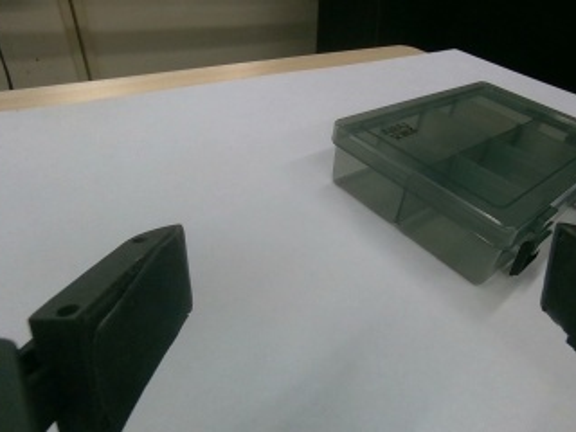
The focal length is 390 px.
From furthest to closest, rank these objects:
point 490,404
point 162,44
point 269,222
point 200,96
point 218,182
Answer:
1. point 162,44
2. point 200,96
3. point 218,182
4. point 269,222
5. point 490,404

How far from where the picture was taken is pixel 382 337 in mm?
185

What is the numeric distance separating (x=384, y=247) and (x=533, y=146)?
159 mm

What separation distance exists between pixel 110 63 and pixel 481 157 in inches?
55.91

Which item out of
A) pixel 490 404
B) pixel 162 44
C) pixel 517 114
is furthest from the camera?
pixel 162 44

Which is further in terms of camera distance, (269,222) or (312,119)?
(312,119)

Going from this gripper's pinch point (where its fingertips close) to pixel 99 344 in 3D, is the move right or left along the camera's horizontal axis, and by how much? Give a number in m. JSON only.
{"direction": "left", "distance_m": 0.048}

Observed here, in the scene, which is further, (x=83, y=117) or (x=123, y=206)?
(x=83, y=117)

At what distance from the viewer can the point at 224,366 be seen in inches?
6.71

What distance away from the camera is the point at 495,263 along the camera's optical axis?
0.203 meters

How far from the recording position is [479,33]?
0.867 meters

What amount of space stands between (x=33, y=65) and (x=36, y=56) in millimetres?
29

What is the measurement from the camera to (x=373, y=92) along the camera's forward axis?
0.438 meters

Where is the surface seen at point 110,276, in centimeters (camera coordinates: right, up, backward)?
(-2.9, -1.0, -6.7)

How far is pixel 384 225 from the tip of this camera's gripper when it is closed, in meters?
0.145

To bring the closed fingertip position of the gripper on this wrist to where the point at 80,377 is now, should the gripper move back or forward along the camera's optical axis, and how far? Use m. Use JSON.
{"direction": "back", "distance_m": 0.054}

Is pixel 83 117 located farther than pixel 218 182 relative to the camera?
Yes

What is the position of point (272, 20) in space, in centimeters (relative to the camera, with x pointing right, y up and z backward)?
(-6.3, 84.5, -169.7)

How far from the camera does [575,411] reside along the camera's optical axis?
159mm

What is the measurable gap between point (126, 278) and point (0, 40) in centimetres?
143.3

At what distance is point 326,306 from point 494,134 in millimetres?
202

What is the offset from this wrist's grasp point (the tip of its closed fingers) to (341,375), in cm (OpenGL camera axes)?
(0.3, -6.2, -5.7)

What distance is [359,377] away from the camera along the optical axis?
168 millimetres

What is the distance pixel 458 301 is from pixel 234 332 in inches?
4.67

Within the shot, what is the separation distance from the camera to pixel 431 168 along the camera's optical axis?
8.82 inches

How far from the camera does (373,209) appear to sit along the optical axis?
0.260 meters

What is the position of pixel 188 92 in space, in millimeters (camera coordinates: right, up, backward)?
(-96, 120, -391)
